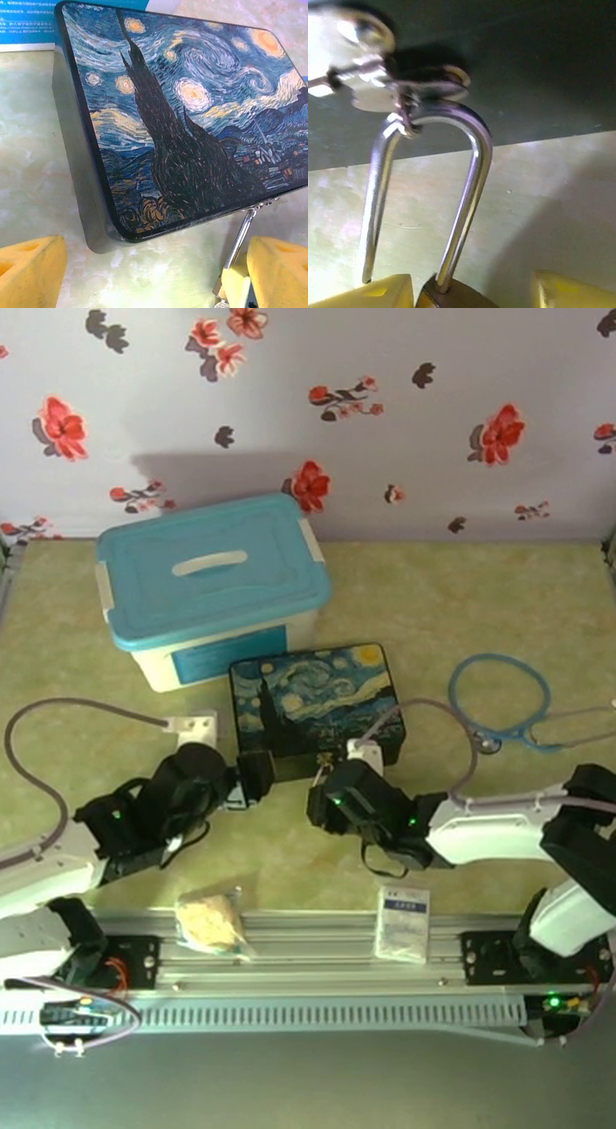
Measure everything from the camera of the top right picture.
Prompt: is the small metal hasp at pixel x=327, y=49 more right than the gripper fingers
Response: no

